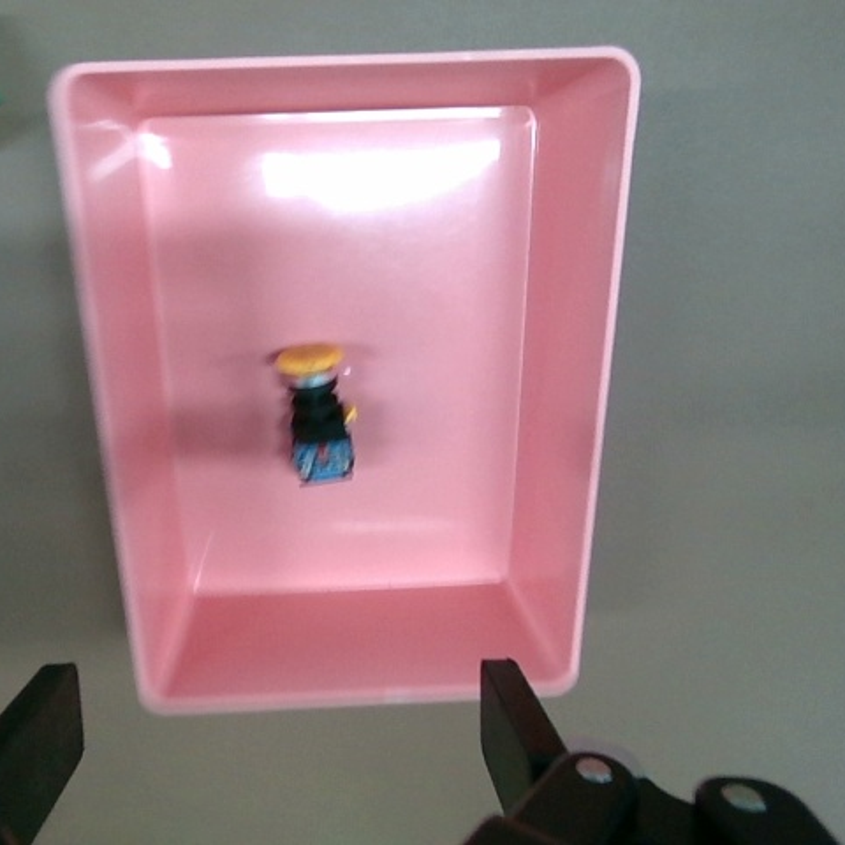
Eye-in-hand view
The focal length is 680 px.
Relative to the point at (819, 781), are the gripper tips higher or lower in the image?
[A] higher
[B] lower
A
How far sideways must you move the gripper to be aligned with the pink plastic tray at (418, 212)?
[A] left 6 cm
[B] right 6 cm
B
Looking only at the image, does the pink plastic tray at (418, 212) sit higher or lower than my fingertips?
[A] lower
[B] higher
B
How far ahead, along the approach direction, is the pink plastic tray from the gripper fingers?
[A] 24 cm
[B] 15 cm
A
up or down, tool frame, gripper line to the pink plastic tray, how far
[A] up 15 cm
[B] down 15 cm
A
